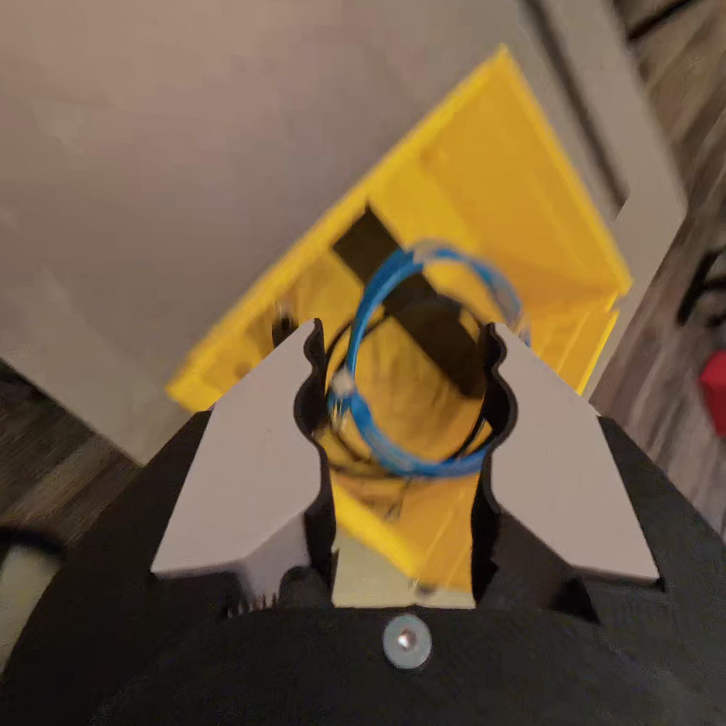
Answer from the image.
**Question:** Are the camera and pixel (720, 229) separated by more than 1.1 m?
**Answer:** yes

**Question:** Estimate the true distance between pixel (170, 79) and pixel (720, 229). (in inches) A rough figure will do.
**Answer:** 125 in or so.

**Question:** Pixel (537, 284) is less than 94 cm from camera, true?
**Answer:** yes

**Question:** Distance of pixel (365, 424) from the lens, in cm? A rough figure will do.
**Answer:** 26 cm or so.

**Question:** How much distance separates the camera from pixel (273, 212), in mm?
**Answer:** Its depth is about 296 mm.

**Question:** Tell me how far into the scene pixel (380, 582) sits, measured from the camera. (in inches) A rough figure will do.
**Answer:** Roughly 13 in from the viewpoint.

